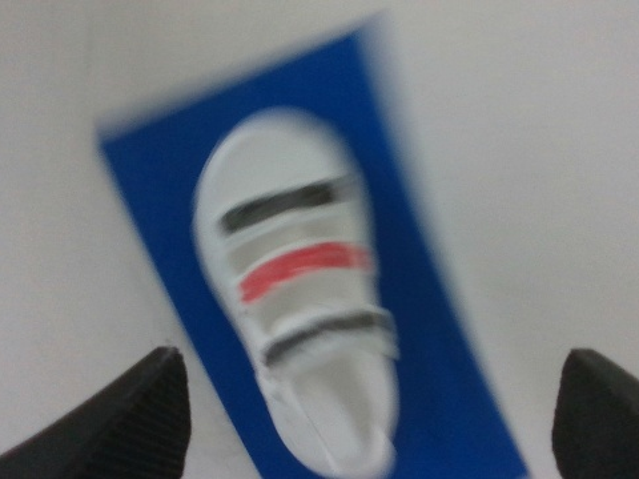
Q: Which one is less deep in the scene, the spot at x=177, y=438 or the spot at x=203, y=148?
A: the spot at x=177, y=438
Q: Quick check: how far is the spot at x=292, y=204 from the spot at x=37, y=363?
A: 0.105 metres
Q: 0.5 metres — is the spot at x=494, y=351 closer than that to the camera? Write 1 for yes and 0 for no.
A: 1
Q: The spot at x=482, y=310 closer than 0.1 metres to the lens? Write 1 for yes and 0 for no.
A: 0
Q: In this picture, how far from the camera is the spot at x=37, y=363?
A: 0.212 metres
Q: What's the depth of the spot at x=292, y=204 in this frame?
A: 0.213 metres
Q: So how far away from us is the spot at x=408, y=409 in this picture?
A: 0.237 metres
